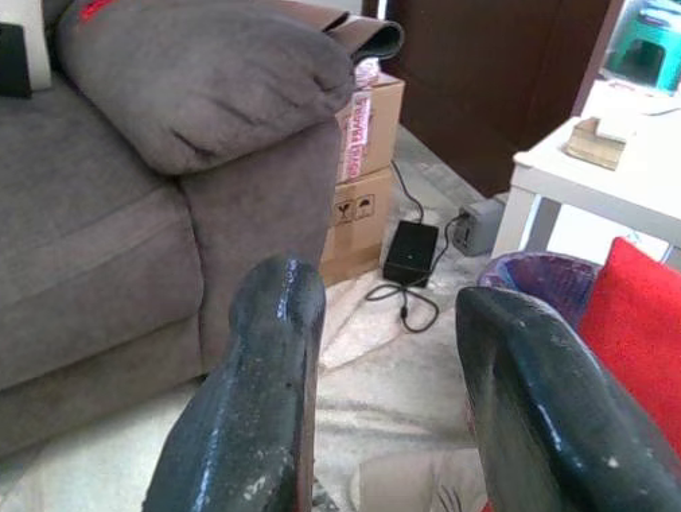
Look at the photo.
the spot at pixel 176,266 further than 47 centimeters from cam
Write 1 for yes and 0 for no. 1
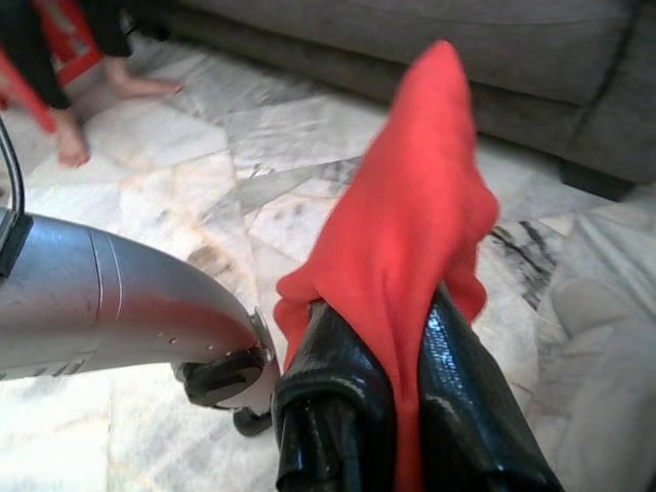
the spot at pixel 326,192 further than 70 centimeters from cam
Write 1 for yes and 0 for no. 1
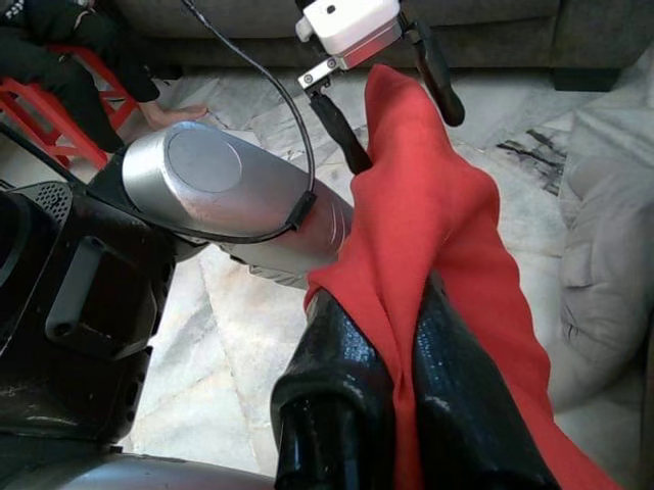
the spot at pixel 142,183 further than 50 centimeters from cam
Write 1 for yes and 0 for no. 0
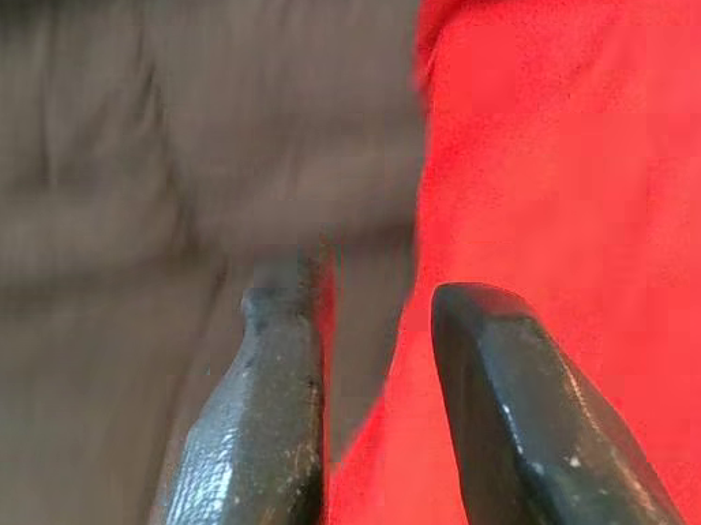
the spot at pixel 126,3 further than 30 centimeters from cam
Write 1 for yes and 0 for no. 1
